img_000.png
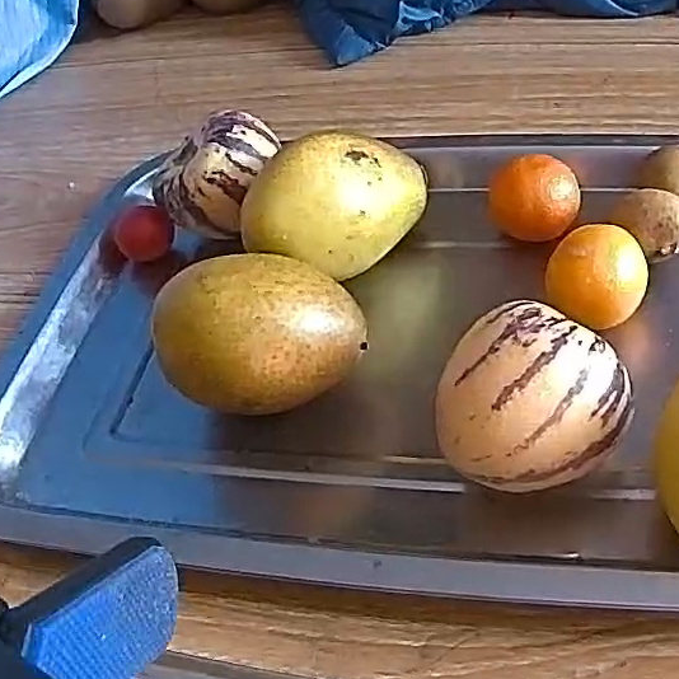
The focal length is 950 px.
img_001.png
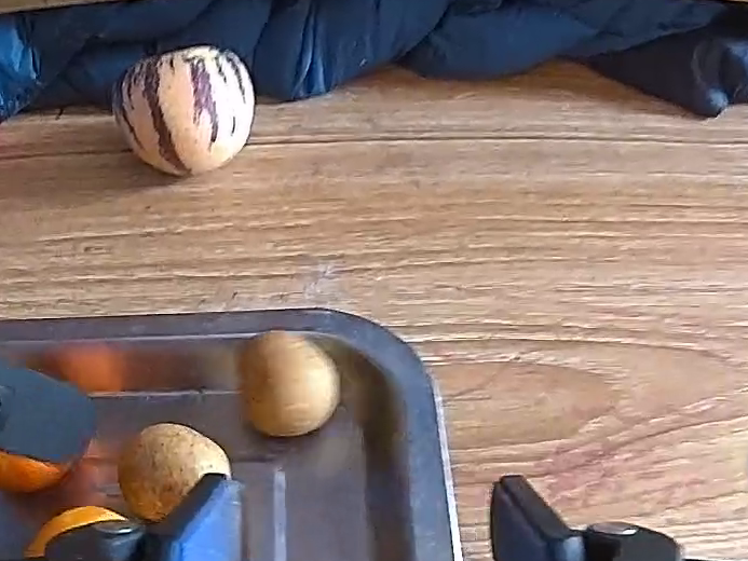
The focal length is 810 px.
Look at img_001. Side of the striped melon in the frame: left.
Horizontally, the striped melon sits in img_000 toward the right.
